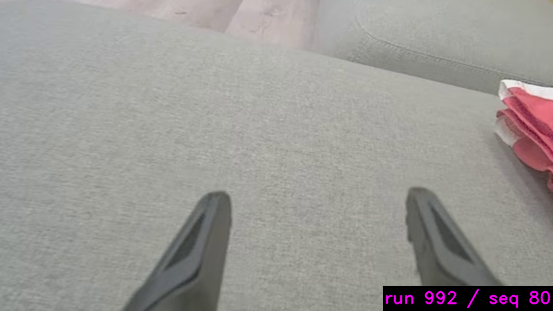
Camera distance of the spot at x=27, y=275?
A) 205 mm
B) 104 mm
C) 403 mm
A)
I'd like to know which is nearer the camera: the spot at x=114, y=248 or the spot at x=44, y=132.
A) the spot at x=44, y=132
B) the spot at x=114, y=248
B)
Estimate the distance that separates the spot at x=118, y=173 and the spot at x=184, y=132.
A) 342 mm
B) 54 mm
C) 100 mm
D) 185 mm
B)
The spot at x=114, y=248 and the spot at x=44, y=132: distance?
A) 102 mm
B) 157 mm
A)
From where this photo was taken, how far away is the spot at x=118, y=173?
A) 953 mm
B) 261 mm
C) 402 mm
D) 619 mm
B)
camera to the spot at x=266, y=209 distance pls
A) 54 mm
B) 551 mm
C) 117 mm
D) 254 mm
D)
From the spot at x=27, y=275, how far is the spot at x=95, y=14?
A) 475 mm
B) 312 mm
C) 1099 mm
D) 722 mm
B)
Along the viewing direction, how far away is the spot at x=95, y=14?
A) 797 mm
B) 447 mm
B)
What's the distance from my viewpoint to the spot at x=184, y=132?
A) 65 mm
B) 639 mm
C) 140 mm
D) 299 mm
D)
